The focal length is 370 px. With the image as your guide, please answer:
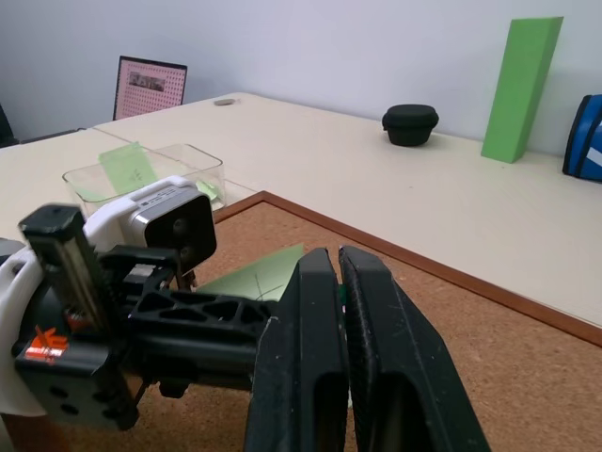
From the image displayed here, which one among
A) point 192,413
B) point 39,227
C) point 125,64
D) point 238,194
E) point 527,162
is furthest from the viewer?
point 125,64

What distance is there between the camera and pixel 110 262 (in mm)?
137

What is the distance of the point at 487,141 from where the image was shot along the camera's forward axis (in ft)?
1.576

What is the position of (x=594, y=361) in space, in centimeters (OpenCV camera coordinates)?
(18.6, 8.4, 22.7)

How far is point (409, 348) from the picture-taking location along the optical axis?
0.199 ft

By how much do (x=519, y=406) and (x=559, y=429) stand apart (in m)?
0.019

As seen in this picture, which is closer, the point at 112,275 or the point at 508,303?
the point at 112,275

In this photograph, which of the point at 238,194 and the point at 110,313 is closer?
the point at 110,313

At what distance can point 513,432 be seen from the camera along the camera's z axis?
0.188m

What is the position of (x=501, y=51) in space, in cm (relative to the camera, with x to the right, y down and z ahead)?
(27.9, -24.0, 49.5)

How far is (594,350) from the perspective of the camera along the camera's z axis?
0.767ft

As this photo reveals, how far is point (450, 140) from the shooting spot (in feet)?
1.822

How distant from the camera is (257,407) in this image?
0.178ft

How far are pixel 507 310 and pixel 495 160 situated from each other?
29.0cm

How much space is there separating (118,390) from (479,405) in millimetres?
187

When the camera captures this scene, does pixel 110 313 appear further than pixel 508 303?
No

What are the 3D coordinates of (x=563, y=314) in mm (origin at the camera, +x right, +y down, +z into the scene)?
(189, 63, 257)

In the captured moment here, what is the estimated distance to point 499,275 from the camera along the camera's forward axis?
0.283m

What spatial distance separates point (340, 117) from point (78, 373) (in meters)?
0.631

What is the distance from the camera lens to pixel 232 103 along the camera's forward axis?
2.552 ft

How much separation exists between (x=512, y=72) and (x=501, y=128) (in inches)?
2.64

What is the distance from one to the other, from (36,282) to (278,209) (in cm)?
28.0

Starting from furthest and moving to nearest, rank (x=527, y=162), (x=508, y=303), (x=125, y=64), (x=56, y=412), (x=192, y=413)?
(x=125, y=64), (x=527, y=162), (x=508, y=303), (x=192, y=413), (x=56, y=412)
